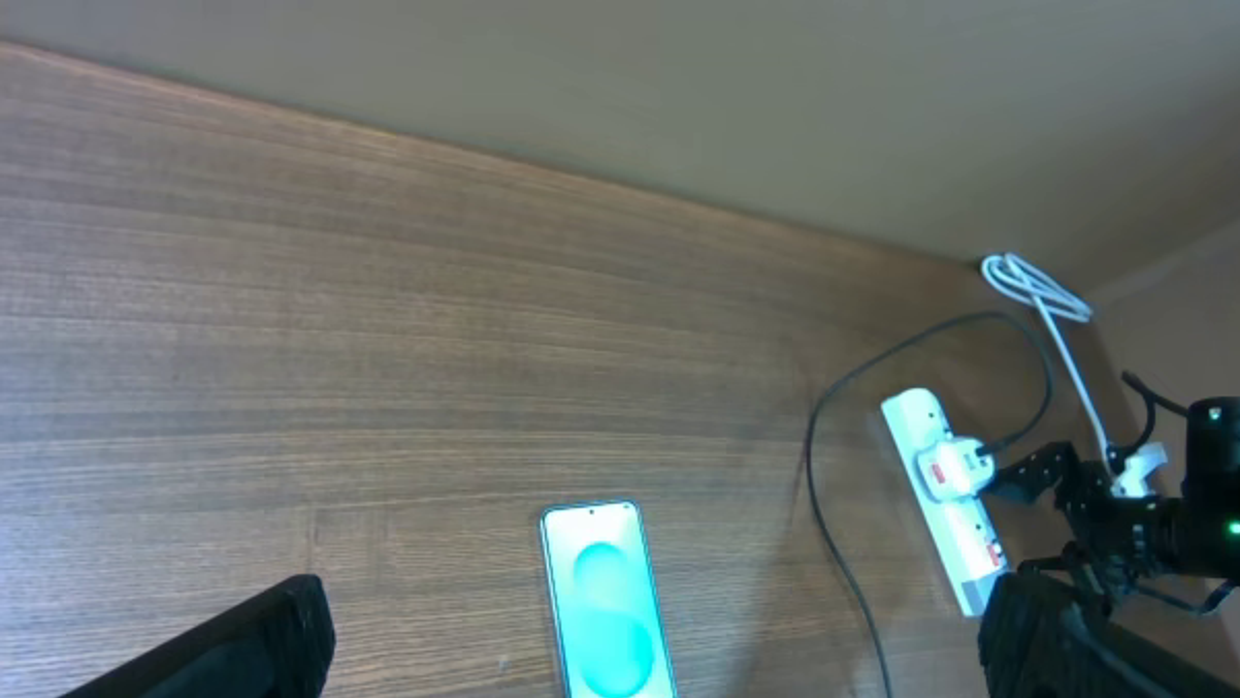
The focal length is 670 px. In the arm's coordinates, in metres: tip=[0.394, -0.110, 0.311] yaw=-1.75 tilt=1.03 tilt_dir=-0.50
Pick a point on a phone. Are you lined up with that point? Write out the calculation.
Phone: pixel (622, 690)
Spot straight below the gripper: (370, 694)
Gap right in the image ≈ 0.144 m
Gap up in the image ≈ 0.007 m
Image right, in the arm's axes = (cos(yaw), sin(yaw)) = (cos(-1.75), sin(-1.75)) = (-0.178, -0.984)
Image up, in the arm's axes = (-sin(yaw), cos(yaw)) = (0.984, -0.178)
Move = gap right × image right + gap up × image up = 0.144 × (-0.178, -0.984) + 0.007 × (0.984, -0.178) = (-0.019, -0.143) m
New position = tip + move = (0.394, -0.110) + (-0.019, -0.143) = (0.375, -0.253) m
Length of the move = √((-0.019)² + (-0.143)²) = 0.144 m
Lined up (within 0.02 m)? 0.144 ≥ 0.02, so no
